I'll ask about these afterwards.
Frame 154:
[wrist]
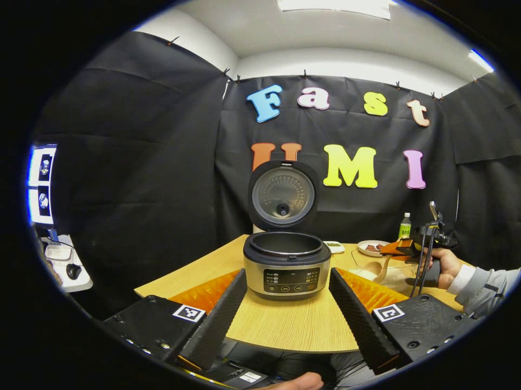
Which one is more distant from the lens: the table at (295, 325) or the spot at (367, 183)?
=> Of the pair the table at (295, 325) and the spot at (367, 183), the one farther out is the spot at (367, 183).
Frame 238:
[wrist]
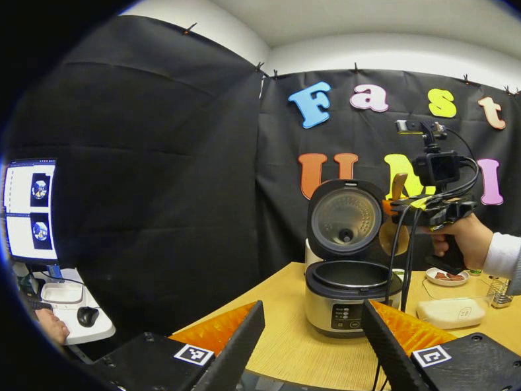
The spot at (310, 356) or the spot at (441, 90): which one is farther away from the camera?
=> Of the spot at (310, 356) and the spot at (441, 90), the more distant from the viewpoint is the spot at (441, 90).
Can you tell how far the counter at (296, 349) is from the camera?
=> Seen from the camera, the counter at (296, 349) lies at a depth of 30.7cm.
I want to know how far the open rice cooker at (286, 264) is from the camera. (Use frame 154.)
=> The distance between the lens and the open rice cooker at (286, 264) is 31.9cm.
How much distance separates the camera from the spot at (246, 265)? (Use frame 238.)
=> The z-distance from the camera to the spot at (246, 265) is 107.0cm.
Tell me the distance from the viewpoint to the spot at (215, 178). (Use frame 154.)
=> Judging by eye, the spot at (215, 178) is 109.8cm from the camera.
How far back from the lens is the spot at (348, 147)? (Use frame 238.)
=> The camera's distance to the spot at (348, 147) comes out to 100.2cm.
